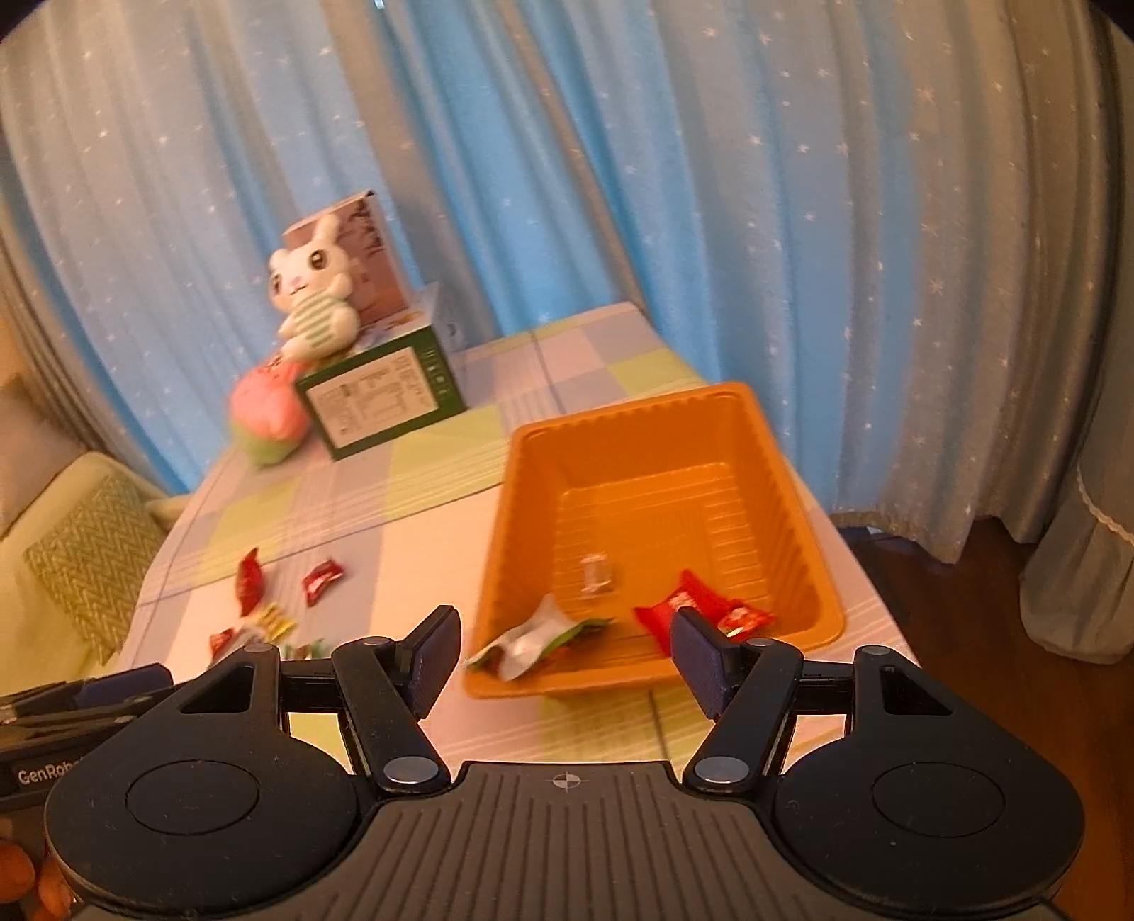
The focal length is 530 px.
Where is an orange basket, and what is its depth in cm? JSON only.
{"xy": [671, 484], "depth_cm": 46.8}
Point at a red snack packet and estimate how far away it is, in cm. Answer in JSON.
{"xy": [249, 577], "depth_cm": 49.1}
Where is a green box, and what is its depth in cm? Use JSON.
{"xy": [395, 385], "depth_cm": 64.3}
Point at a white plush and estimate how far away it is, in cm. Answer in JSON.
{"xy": [309, 285], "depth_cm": 59.0}
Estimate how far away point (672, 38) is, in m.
0.58
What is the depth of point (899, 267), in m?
0.77
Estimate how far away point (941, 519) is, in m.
1.05
